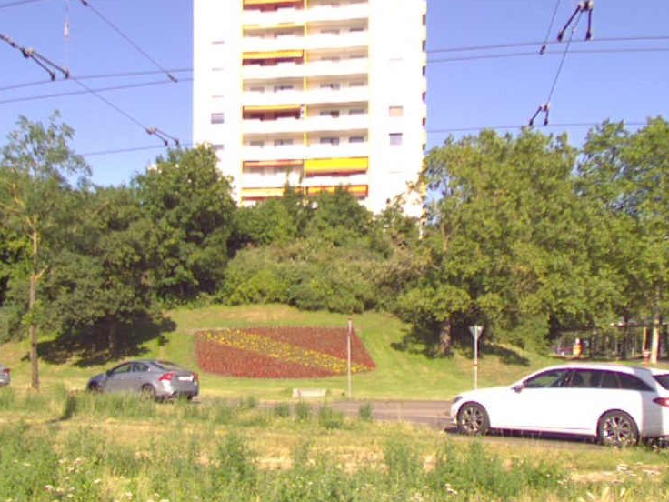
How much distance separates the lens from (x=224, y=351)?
46924 millimetres

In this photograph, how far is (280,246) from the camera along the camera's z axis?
57585 millimetres

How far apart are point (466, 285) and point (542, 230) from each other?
21.1 meters

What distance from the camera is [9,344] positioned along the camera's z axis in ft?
171

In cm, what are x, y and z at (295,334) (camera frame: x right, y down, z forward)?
(-219, 447, 4979)

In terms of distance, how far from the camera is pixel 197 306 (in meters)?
53.5

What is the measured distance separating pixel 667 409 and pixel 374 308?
39.2 meters

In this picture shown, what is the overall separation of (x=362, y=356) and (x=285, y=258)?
1172 cm

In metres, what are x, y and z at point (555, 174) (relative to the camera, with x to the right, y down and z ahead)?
(17.86, -5.97, 77.15)

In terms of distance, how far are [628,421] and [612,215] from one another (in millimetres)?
63550

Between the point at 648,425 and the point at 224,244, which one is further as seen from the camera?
the point at 224,244

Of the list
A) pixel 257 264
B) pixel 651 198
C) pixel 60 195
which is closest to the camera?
pixel 60 195

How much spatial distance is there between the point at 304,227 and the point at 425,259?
14968 mm

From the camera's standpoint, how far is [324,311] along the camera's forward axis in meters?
53.7

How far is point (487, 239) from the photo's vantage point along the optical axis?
148 feet

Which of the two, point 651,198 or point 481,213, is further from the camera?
point 651,198

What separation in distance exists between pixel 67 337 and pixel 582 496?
150 feet

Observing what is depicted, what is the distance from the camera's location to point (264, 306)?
54157 millimetres

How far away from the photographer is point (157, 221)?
54052mm

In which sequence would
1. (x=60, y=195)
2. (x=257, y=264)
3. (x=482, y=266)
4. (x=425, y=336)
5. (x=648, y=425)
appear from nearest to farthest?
(x=648, y=425) < (x=60, y=195) < (x=482, y=266) < (x=425, y=336) < (x=257, y=264)

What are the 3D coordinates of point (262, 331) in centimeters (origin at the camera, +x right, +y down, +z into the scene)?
(-408, 436, 5024)

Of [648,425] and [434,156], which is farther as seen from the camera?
[434,156]

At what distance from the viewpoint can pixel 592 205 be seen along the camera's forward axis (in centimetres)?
7283
